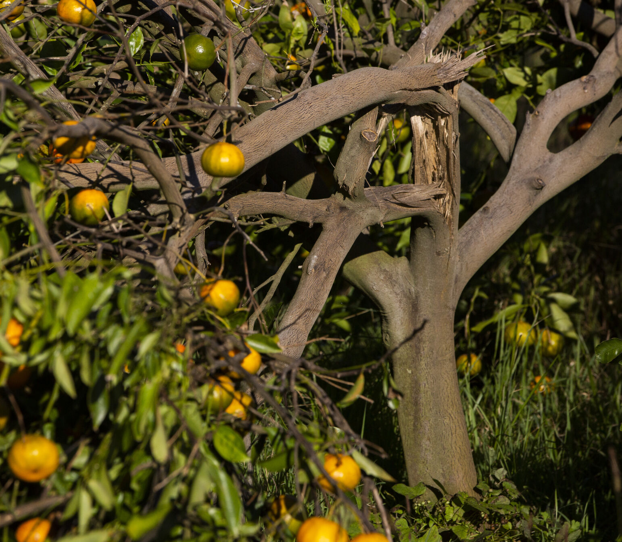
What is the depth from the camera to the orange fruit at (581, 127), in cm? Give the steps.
Opposite edges: (571, 136), (592, 116)
Actual span parallel to the image plane ~ 6.9 cm
Span in the image = sqrt((592 - 571)**2 + (136 - 116)**2) = 29 px
Focal length ~ 2430 px
Depth = focal length * actual span / span in the image = 2430 * 6.9 / 29 = 578.2 cm
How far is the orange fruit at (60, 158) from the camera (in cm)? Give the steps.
Opposite edges: (48, 147), (83, 162)
Actual span parallel to the image plane ~ 5.8 cm
Span in the image = sqrt((83 - 48)**2 + (162 - 147)**2) = 38 px
Depth = focal length * actual span / span in the image = 2430 * 5.8 / 38 = 370.9 cm
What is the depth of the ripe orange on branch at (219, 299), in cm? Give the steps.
Opposite edges: (200, 295), (239, 295)
Actual span parallel to the image plane ~ 5.7 cm
Span in the image = 239 - 200 = 39 px
Depth = focal length * actual span / span in the image = 2430 * 5.7 / 39 = 355.2 cm
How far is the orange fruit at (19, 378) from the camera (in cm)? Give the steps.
Opposite edges: (24, 365), (11, 388)
Actual span parallel to the image plane ~ 3.8 cm
Span in the image = sqrt((24 - 11)**2 + (388 - 365)**2) = 26 px
Depth = focal length * actual span / span in the image = 2430 * 3.8 / 26 = 355.2 cm
